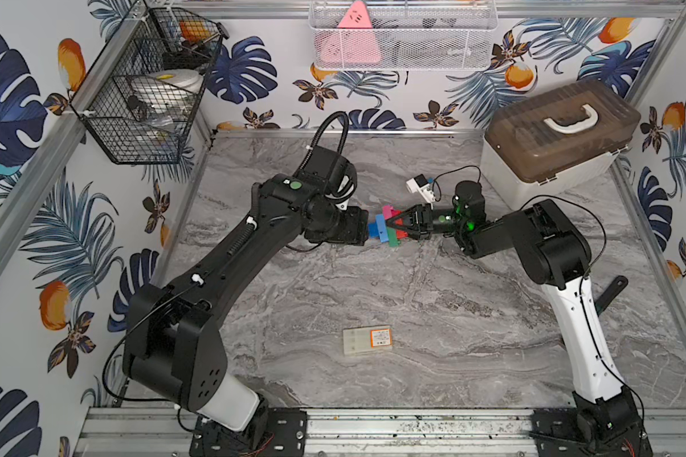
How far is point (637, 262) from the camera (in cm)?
98.5
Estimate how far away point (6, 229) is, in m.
0.57
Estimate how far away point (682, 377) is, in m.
0.83
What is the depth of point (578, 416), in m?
0.68
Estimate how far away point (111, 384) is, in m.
0.86
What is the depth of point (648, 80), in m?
1.08
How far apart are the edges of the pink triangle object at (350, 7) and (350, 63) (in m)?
0.12
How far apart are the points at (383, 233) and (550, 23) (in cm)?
62.7
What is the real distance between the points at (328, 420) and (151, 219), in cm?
61.1
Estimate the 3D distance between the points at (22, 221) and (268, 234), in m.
0.37
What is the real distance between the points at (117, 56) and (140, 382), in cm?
63.4
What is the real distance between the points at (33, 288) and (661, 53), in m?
1.35
